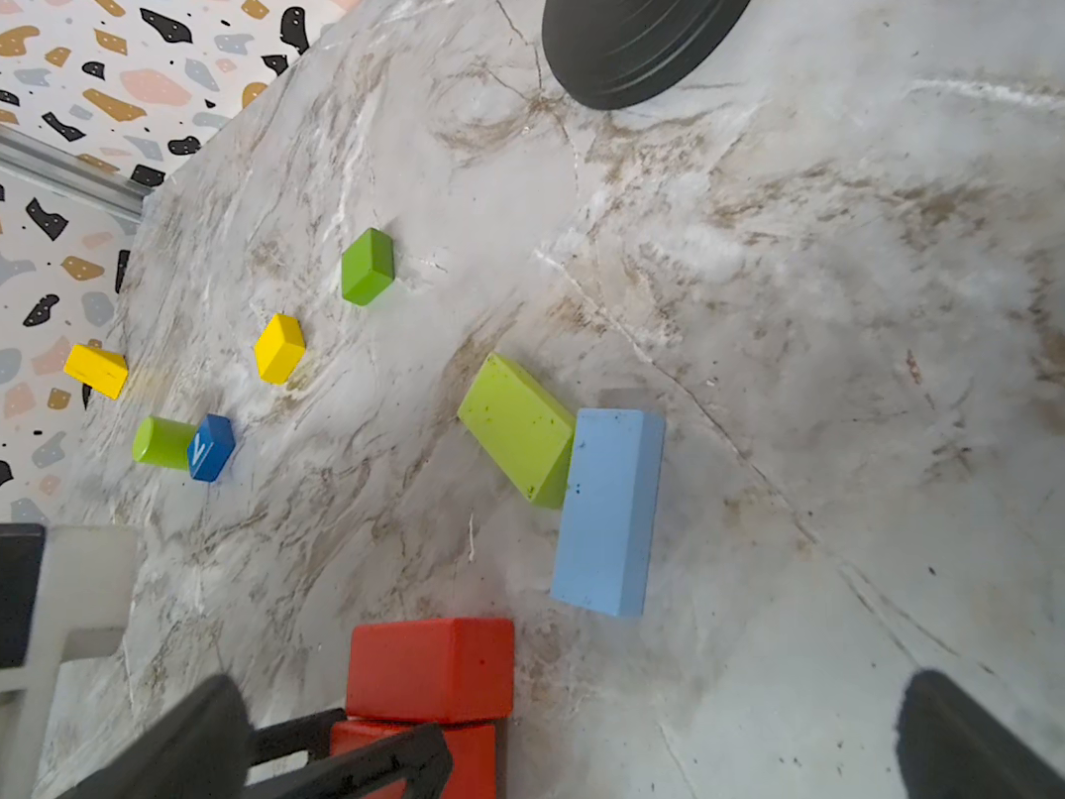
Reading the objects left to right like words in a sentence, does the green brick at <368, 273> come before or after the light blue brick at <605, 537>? before
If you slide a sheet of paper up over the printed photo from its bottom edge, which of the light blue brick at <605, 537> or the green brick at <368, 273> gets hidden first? the light blue brick
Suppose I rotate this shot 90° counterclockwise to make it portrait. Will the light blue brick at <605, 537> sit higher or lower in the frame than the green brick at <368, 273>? higher
